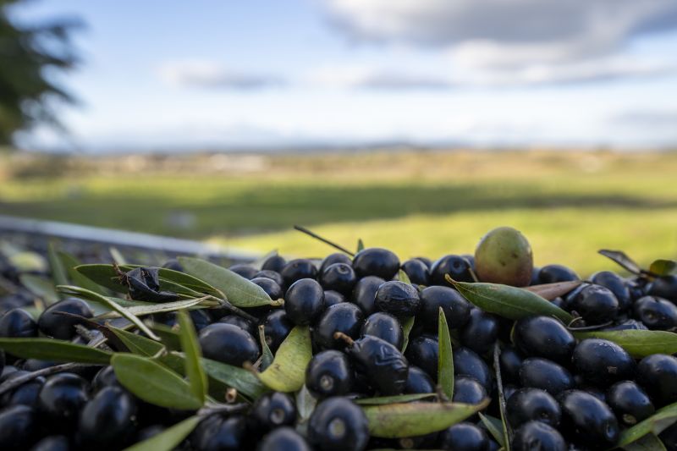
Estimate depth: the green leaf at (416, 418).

23.9 cm.

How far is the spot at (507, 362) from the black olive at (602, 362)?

3.0 cm.

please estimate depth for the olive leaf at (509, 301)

28.7 cm.

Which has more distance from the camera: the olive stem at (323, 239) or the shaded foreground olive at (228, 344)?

The olive stem.

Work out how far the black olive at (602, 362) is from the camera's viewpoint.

26.8 cm.

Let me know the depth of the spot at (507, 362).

28.0 cm.

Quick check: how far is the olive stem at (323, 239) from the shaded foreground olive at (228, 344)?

9.4 cm.

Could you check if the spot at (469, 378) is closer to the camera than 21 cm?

No.

